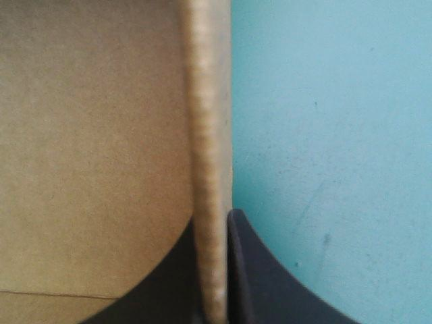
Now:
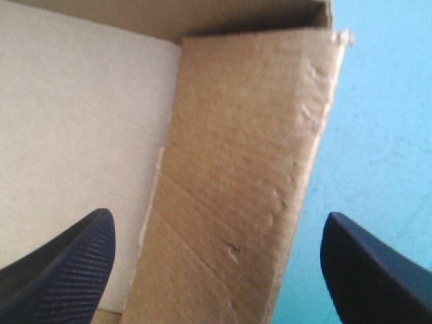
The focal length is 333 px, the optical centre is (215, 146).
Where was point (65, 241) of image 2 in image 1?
on the gripper
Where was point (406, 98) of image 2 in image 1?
[297, 137]
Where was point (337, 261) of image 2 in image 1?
on the gripper
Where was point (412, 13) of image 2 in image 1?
[295, 95]
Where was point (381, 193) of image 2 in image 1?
[289, 191]
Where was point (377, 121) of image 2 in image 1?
[282, 150]
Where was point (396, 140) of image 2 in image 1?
[294, 160]
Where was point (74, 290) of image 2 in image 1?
on the gripper
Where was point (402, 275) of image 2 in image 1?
on the gripper
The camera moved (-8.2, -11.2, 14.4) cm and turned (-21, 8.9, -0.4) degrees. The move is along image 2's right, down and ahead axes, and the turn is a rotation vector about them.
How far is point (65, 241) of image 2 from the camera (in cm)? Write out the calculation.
In image 1: it moves with the camera, so can't triangulate
Depth by eye ≈ 9.3 cm
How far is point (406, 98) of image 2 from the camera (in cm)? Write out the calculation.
In image 1: (297, 137)
Lens distortion: small
Corrected for the turn = (297, 137) rotated by (21, -8.9, 0.4) degrees = (248, 10)
Disparity in x = 248 - 406 = -158 px
Pixels from centre = 248 - 215 = 33 px
Depth = (focal length · move right - pixels from centre · move ahead) / disparity = (333 · (-8.2) - 33 · 14.4) / (-158) = (-2730.6 - 475.2) / (-158) = -3205.8 / (-158) = 20.3 cm
